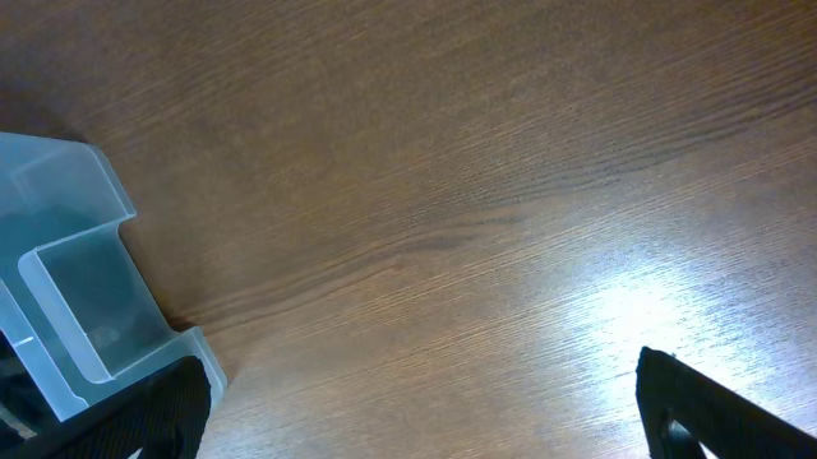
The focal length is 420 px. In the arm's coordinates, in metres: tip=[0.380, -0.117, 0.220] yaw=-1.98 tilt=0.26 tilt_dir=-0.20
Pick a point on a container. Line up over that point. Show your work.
Container: at (60, 253)
Spot straight below the gripper: (422, 221)
Error right in the image ≈ -0.238 m
Error up in the image ≈ -0.014 m
Image right, in the arm's axes = (cos(yaw), sin(yaw)) = (cos(-1.98), sin(-1.98)) = (-0.398, -0.917)
Image up, in the arm's axes = (-sin(yaw), cos(yaw)) = (0.917, -0.398)
Move = error right × image right + error up × image up = -0.238 × (-0.398, -0.917) + (-0.014) × (0.917, -0.398) = (0.082, 0.224) m
Goal = tip + move = (0.380, -0.117) + (0.082, 0.224) = (0.462, 0.107) m
Distance to move = √(0.082² + 0.224²) = 0.239 m
Lined up before the move (within 0.02 m)? 0.239 ≥ 0.02, so no
